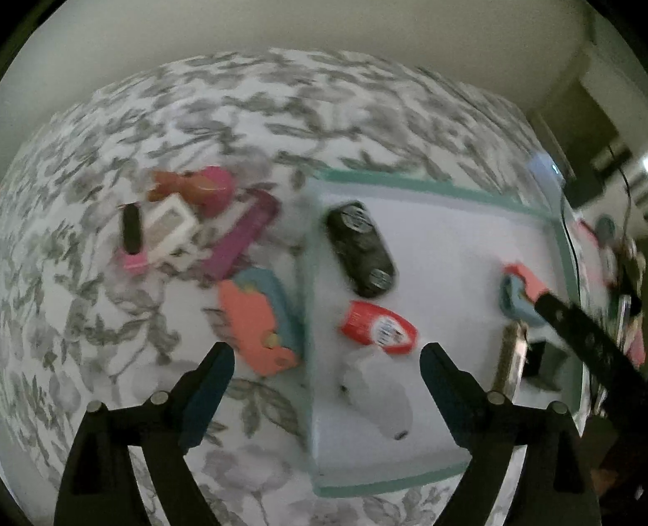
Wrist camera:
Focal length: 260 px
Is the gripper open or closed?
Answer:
The gripper is open, with its two jaws set well apart.
Checking: how far is the purple bar at pixel (244, 236) from my camera right now? Measure in inches.
Answer:
Around 7.2 in.
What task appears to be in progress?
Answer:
Sorting small objects on a tabletop
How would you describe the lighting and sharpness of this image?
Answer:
The image is dimly lit and somewhat soft, with muted colours.
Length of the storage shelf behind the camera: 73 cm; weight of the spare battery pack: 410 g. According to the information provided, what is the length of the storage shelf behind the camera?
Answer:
73 cm
In terms of distance from the camera, does the spot at pixel (202, 186) exceed the spot at pixel (492, 393)?
Answer:
yes
